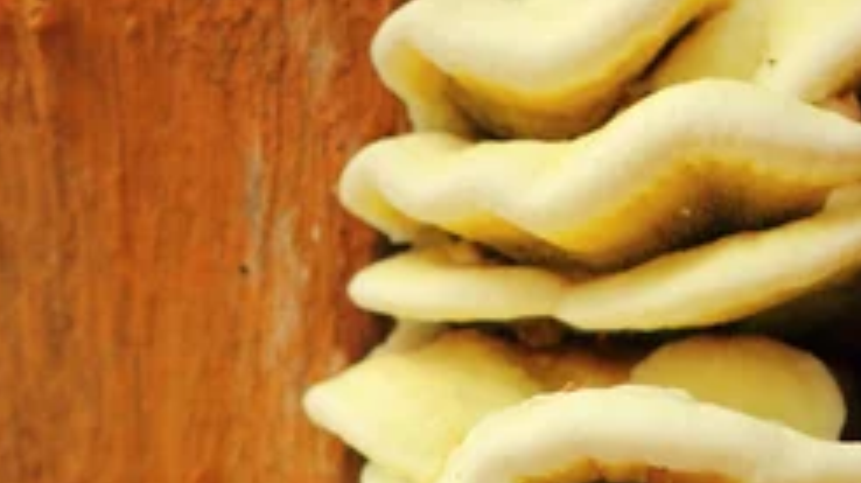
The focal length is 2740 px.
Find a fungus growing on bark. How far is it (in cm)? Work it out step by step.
Pixel: (509, 372)
Opposite edges: (306, 407), (831, 372)
Size in pixels = √((831 - 306)² + (407 - 372)²) = 526 px
Actual size ≈ 5.1 cm
Depth = focal length × actual size / size in pixels = 2740 × 5.1 / 526 = 26.6 cm
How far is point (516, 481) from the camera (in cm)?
23.2
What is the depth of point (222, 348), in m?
0.31
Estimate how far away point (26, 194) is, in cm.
31.2
